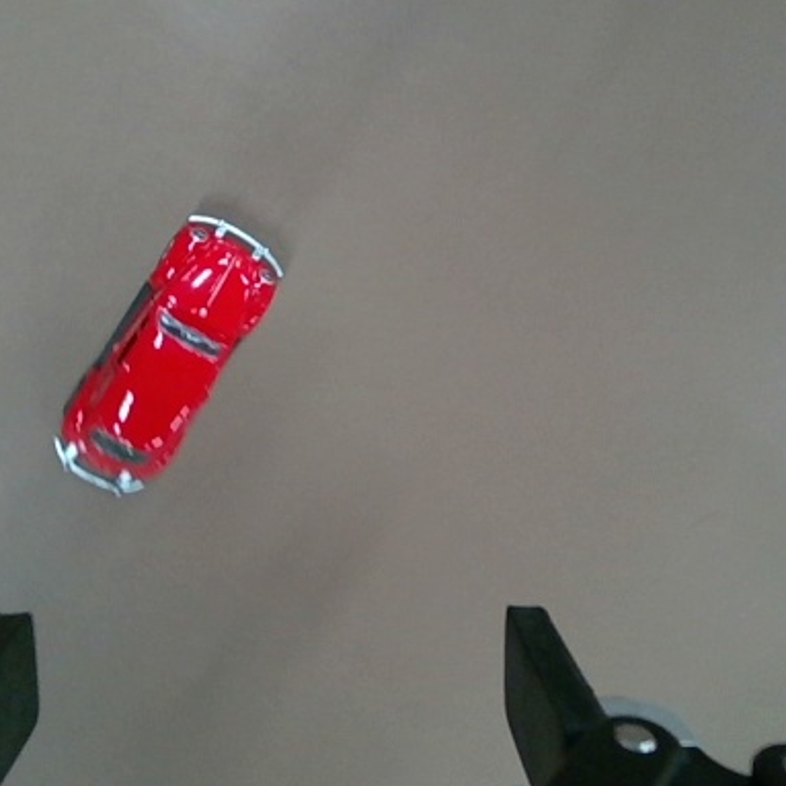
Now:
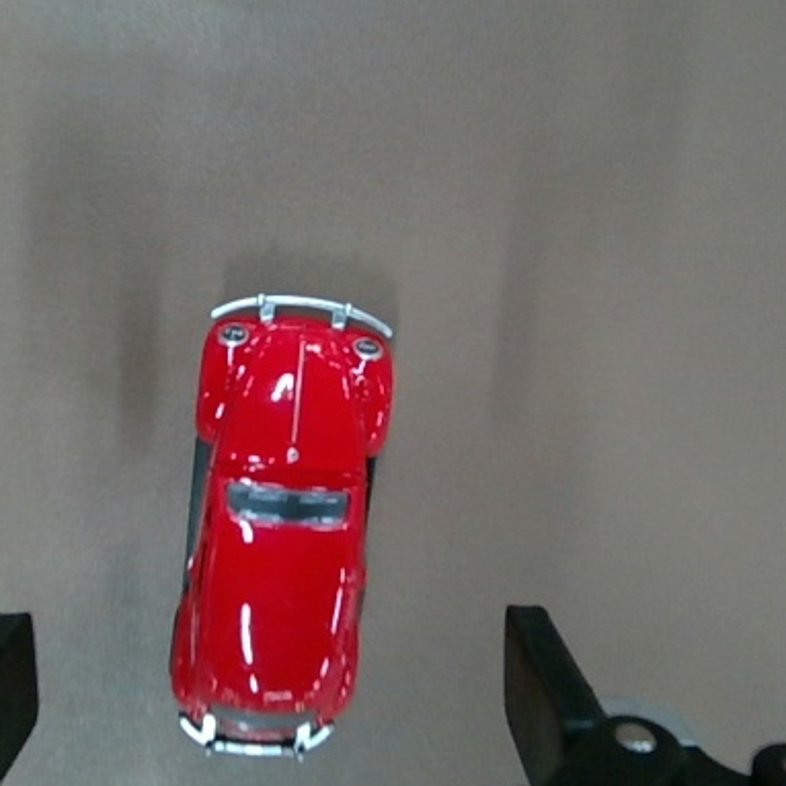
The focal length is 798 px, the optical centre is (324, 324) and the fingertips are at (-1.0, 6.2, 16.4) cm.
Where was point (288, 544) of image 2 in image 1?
[179, 358]
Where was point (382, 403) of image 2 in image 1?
[259, 312]
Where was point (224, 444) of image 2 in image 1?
[168, 291]
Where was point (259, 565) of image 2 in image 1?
[156, 363]
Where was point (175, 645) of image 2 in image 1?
[76, 393]
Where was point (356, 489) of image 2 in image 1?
[226, 346]
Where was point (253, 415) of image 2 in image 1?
[189, 283]
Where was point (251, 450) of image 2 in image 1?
[182, 300]
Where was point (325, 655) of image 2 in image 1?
[160, 436]
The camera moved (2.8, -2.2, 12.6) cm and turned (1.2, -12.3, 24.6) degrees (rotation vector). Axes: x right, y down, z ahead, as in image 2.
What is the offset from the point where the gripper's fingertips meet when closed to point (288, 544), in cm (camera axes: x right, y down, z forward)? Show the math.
Match in image 1: (179, 358)
Lens distortion: small
Without the rotation = (179, 358) rotated by (-1.2, 12.3, -24.6) degrees = (377, 394)
Disparity in y = 394 - 544 = -150 px
Pixels from centre = 394 - 324 = 70 px
Depth = (focal length · move down - pixels from centre · move ahead) / disparity = (798 · (-2.2) - 70 · 12.6) / (-150) = (-1755.6 - 882) / (-150) = -2637.6 / (-150) = 17.6 cm
Right of the camera = (x - centre x) · depth / focal length = (288 - 324) · 17.6 / 798 = -0.8 cm
Down from the camera = (y - centre y) · depth / focal length = (544 - 324) · 17.6 / 798 = 4.9 cm
Offset = (right, down, depth) - fingertips = (-0.8, 4.9, 17.6) - (-1.0, 6.2, 16.4) = (0.2, -1.3, 1.2) cm
Would the fingertips close on that exact spot? maybe
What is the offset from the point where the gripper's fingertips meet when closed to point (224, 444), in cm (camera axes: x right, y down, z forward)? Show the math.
Match in image 1: (168, 291)
Lens distortion: small
Without the rotation = (168, 291) rotated by (-1.2, 12.3, -24.6) degrees = (340, 338)
Disparity in x = 340 - 224 = 116 px
Pixels from centre = 340 - 324 = 16 px
Depth = (focal length · move right - pixels from centre · move ahead) / disparity = (798 · 2.8 - 16 · 12.6) / 116 = (2234.4 - 201.6) / 116 = 2032.8 / 116 = 17.5 cm
Right of the camera = (x - centre x) · depth / focal length = (224 - 324) · 17.5 / 798 = -2.2 cm
Down from the camera = (y - centre y) · depth / focal length = (444 - 324) · 17.5 / 798 = 2.6 cm
Offset = (right, down, depth) - fingertips = (-2.2, 2.6, 17.5) - (-1.0, 6.2, 16.4) = (-1.2, -3.6, 1.1) cm
Would the fingertips close on that exact spot? no
